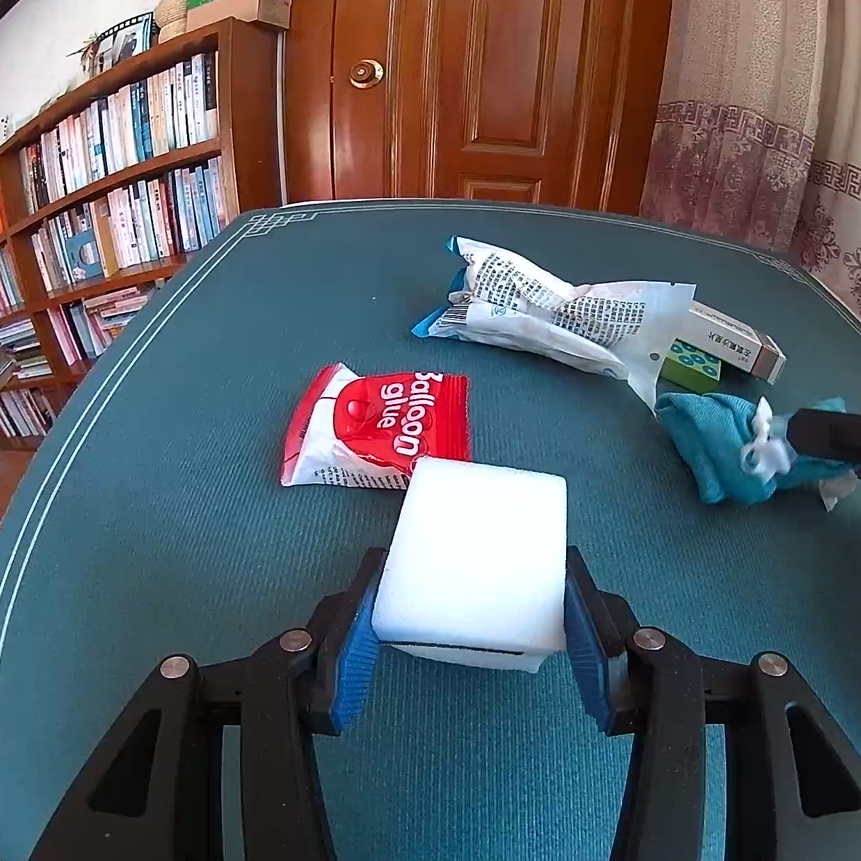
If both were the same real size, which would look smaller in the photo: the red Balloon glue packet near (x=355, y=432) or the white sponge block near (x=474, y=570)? the red Balloon glue packet
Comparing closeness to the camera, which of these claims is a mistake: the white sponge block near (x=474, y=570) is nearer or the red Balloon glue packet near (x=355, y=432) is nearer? the red Balloon glue packet is nearer
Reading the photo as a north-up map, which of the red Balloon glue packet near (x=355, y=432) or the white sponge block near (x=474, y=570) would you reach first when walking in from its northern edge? the red Balloon glue packet
